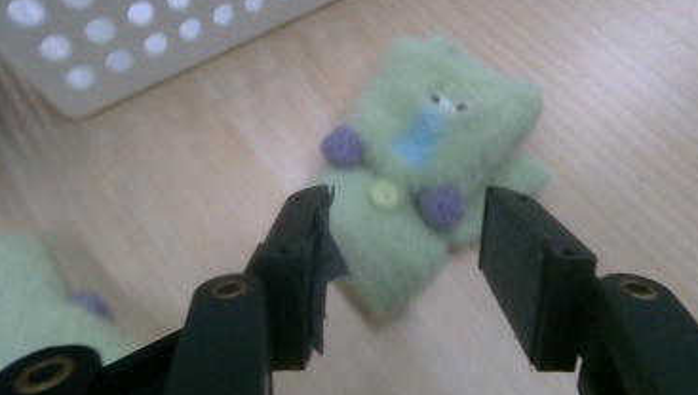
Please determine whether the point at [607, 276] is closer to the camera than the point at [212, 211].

Yes

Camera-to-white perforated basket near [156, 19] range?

0.157 metres

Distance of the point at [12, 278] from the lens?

0.150 metres

